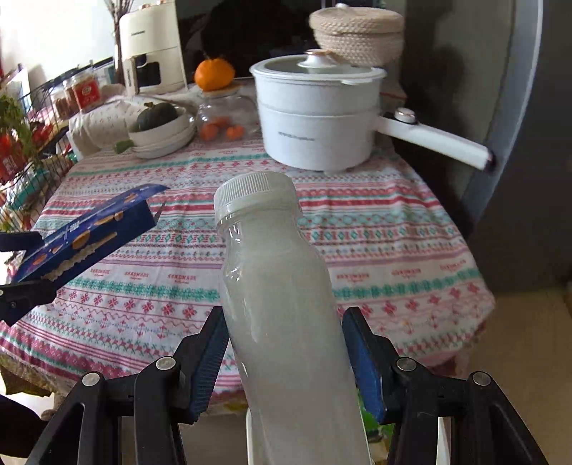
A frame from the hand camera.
<question>From where the camera stands, is the surface at (381, 345) or the surface at (440, 219) closer? Answer in a sentence.</question>
<answer>That's the surface at (381, 345).</answer>
<question>What depth would a depth sensor at the camera report for the surface at (117, 408) in metres? Round it. Tell me briefly.</question>
<answer>Somewhere near 0.05 m.</answer>
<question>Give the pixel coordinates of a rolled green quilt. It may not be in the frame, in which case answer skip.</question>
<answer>skip</answer>
<question>Does the photo show a cloudy plastic bottle?</question>
<answer>yes</answer>
